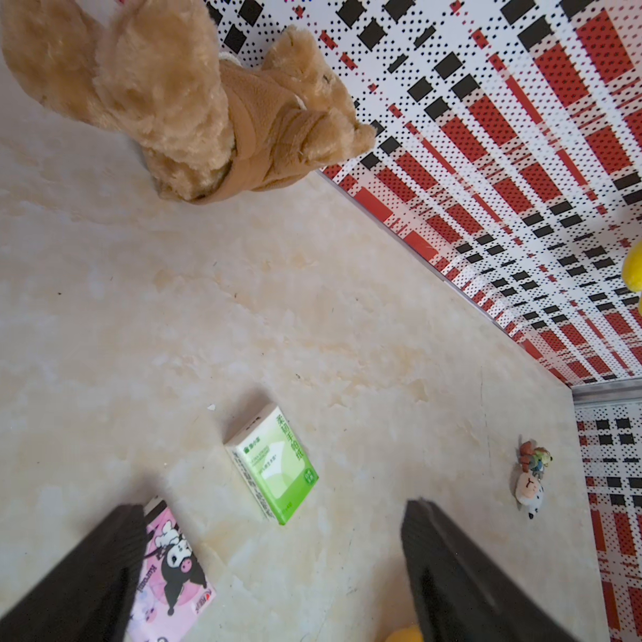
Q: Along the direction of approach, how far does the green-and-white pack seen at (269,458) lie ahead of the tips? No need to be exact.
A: Roughly 0.15 meters ahead of the tips.
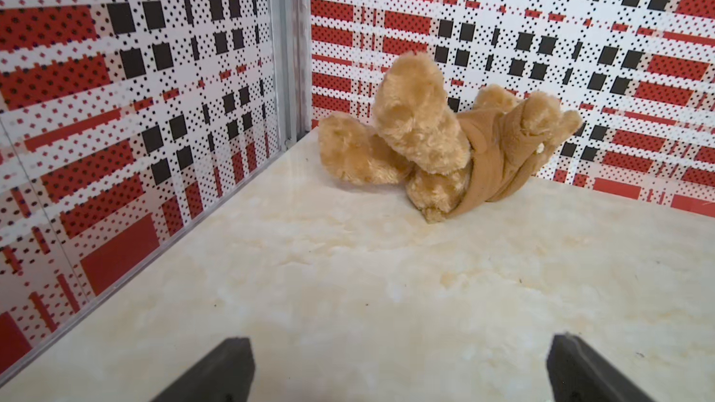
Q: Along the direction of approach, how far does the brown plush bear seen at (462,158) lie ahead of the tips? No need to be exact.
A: Roughly 0.22 meters ahead of the tips.
